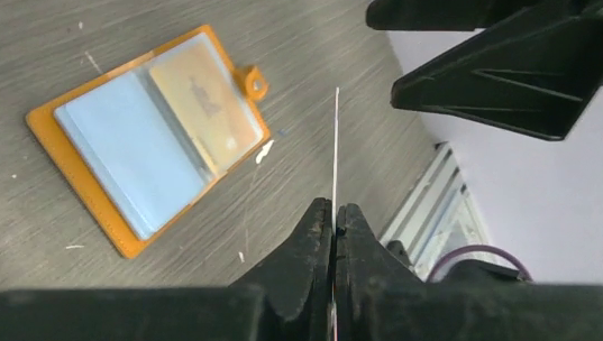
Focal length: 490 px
Comparing point x=20, y=236 and point x=230, y=106, the more distant object is point x=230, y=106.
Seen from the camera, point x=462, y=208 lies at a depth of 26.7 in.
Weighing point x=110, y=28 against point x=375, y=165 for camera distance, the nearer is point x=110, y=28.
distance from point x=230, y=106 to point x=20, y=236 is roughly 6.5 in
Point x=74, y=175 is at a depth of 11.5 in.
The distance between the lens and point x=425, y=117 is 26.5 in.
The segment joining point x=375, y=165 and point x=462, y=208 has a length of 8.3 in.
